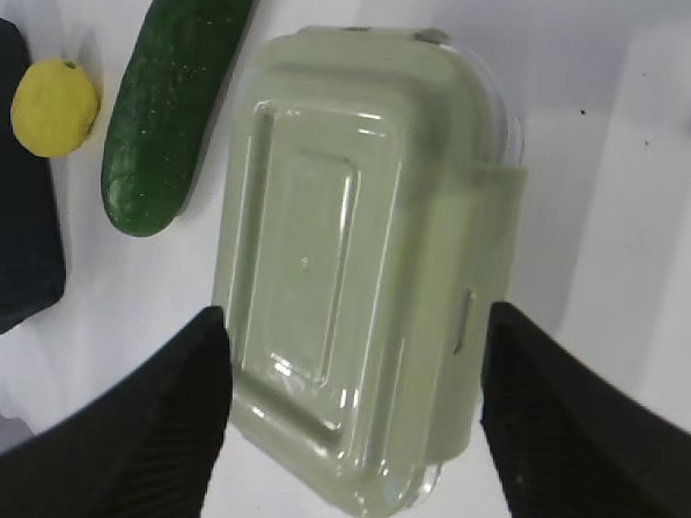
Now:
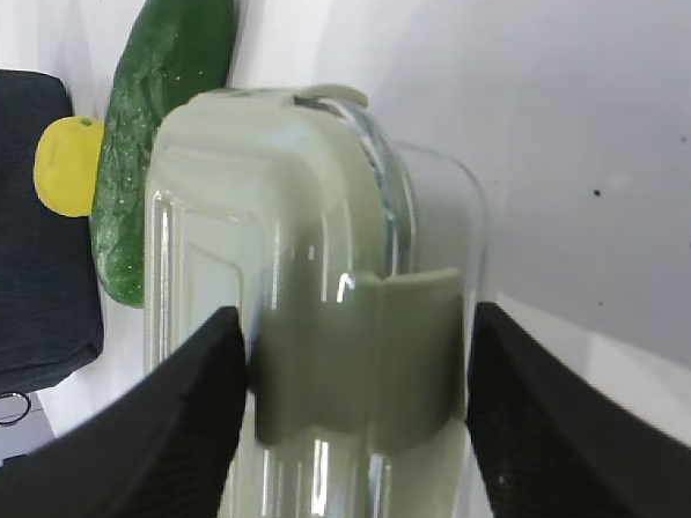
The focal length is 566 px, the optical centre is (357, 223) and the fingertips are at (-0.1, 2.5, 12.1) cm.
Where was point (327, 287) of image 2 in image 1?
[449, 169]
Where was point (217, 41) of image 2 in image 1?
out of view
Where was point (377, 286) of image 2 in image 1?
[487, 170]
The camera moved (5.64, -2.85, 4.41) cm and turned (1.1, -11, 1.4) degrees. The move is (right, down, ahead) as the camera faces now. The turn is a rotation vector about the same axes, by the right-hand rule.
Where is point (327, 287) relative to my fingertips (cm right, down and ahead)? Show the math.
Same point in image 1: (449, 169)
Lens distortion: small
With the camera's turn undone = (449, 169) rotated by (-1.1, 11, -1.4) degrees = (564, 174)
Shift in x = 564 - 327 = 237 px
Pixels from centre = 564 - 357 = 207 px
Depth = (focal length * move right - pixels from centre * move ahead) / shift = (566 * 5.64 - 207 * 4.41) / 237 = (3192.24 - 912.87) / 237 = 2279.37 / 237 = 9.6 cm
Right of the camera = (x - centre x) * depth / focal length = (327 - 357) * 9.6 / 566 = -0.5 cm
Down from the camera = (y - centre y) * depth / focal length = (287 - 223) * 9.6 / 566 = 1.1 cm
From the fingertips = (right, down, depth) - fingertips = (-0.5, 1.1, 9.6) - (-0.1, 2.5, 12.1) = (-0.4, -1.4, -2.5) cm
Between the fingers? no
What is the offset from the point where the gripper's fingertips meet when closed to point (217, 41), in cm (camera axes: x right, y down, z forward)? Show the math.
Same point in image 1: out of view, so can't triangulate
Estimated depth ≈ 24.1 cm
Right of the camera = (x - centre x) * depth / focal length = (217 - 357) * 24.1 / 566 = -6.0 cm
Down from the camera = (y - centre y) * depth / focal length = (41 - 223) * 24.1 / 566 = -7.7 cm
From the fingertips = (right, down, depth) - fingertips = (-6.0, -7.7, 24.1) - (-0.1, 2.5, 12.1) = (-5.9, -10.2, 12.0) cm
Between the fingers? no
